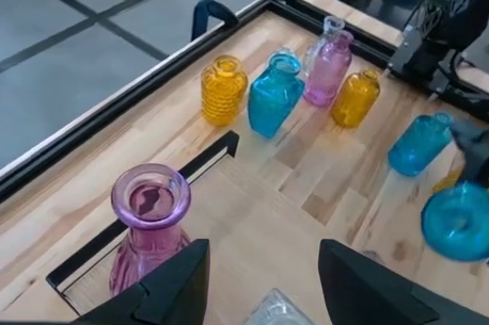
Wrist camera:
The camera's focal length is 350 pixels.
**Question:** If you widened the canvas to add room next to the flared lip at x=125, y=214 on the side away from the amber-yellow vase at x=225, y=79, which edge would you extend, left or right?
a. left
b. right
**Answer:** a. left

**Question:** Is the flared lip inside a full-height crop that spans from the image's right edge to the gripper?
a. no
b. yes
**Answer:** a. no

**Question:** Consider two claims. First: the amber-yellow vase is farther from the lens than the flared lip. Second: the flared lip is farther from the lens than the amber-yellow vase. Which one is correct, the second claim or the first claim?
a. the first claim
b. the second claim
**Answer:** a. the first claim

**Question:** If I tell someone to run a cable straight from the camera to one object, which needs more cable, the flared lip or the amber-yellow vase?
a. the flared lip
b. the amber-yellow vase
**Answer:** b. the amber-yellow vase

